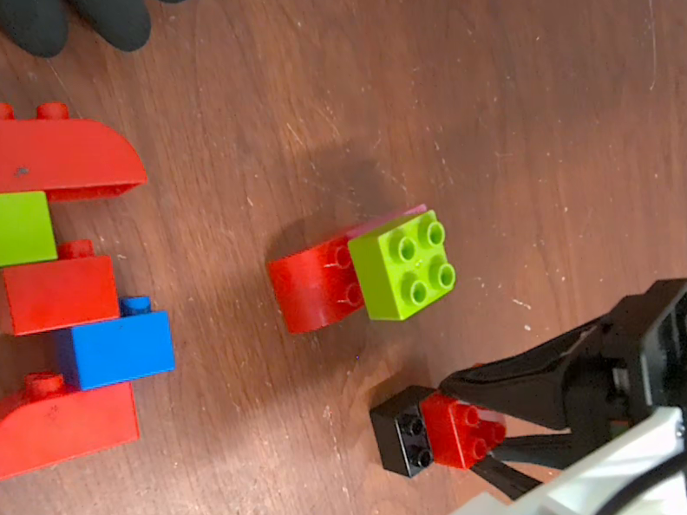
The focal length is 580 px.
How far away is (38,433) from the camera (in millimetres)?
166

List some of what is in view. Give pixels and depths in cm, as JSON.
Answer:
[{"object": "curved red brick", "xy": [55, 158], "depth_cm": 17.6}, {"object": "rounded red brick", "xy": [310, 283], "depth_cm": 24.8}, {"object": "plain red brick", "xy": [59, 297], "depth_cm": 17.3}, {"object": "lime green square brick", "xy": [403, 265], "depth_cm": 22.5}, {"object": "blue brick", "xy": [115, 348], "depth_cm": 18.1}]

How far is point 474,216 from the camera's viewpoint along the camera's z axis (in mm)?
338

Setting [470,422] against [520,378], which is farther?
[470,422]

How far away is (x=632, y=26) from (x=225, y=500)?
0.412 meters

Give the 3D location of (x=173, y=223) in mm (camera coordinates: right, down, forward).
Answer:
(-68, -11, 231)

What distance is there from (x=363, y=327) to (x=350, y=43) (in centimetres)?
12.6

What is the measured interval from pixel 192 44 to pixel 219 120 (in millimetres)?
28

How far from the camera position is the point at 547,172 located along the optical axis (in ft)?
1.253

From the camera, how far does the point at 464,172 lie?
0.335 m

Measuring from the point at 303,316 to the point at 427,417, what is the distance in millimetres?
82

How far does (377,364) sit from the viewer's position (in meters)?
0.289

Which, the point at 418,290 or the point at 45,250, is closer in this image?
the point at 45,250

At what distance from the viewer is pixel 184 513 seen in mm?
225

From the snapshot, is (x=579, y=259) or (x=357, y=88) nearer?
(x=357, y=88)

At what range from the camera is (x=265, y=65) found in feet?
0.856

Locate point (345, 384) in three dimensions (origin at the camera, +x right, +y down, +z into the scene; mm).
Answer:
(0, 59, 278)

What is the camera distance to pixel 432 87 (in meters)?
0.323
